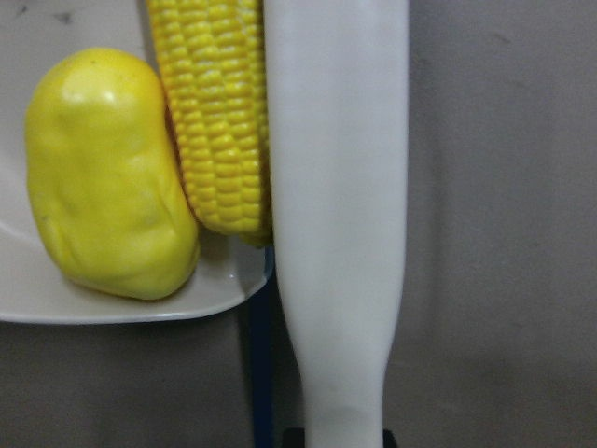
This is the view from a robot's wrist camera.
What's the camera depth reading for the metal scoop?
No metal scoop in view
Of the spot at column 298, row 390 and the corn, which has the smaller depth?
The corn
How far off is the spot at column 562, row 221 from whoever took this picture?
19.7 cm
